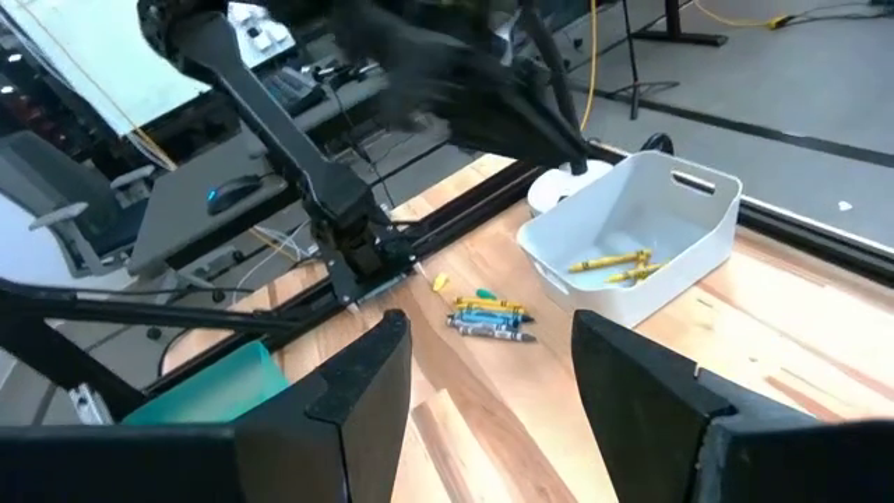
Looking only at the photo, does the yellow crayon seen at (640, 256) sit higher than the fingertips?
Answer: yes
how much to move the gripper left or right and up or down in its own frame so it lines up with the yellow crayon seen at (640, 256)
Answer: right: 7.6 inches, then down: 4.9 inches
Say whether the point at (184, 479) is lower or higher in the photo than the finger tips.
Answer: lower
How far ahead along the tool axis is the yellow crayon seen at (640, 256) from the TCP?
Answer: around 14.5 inches
